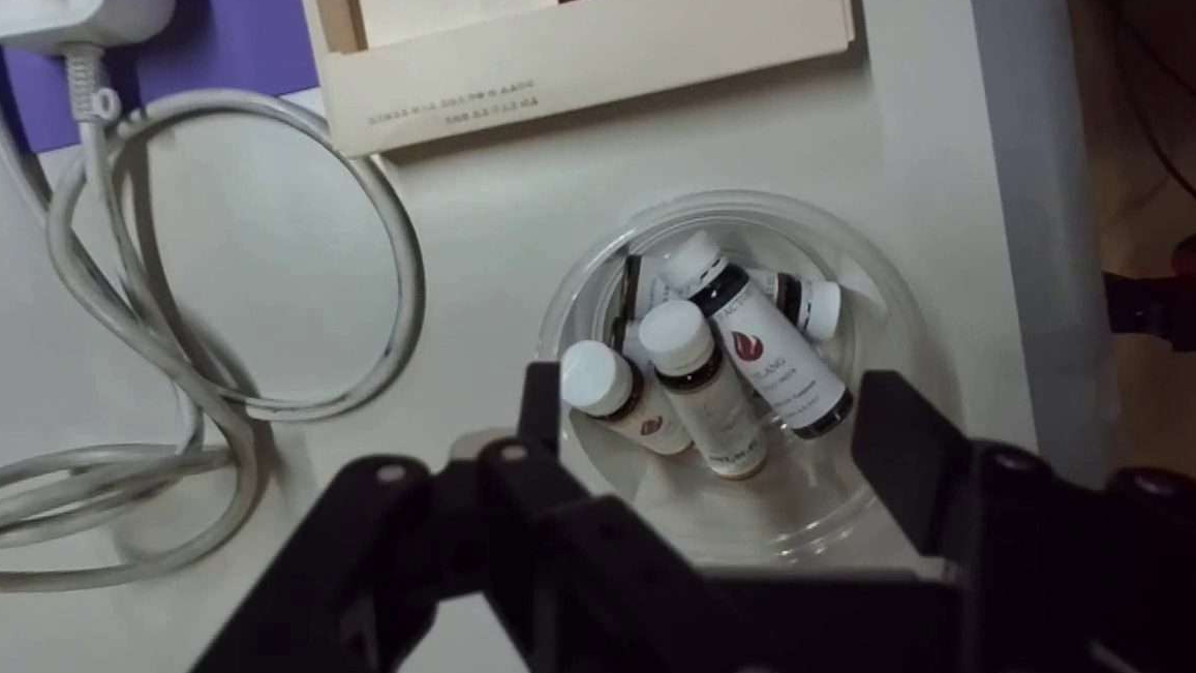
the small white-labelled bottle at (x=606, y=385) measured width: 21 millimeters
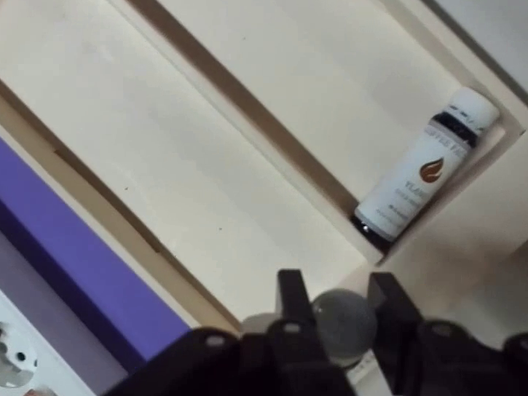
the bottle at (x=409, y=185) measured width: 21 millimeters
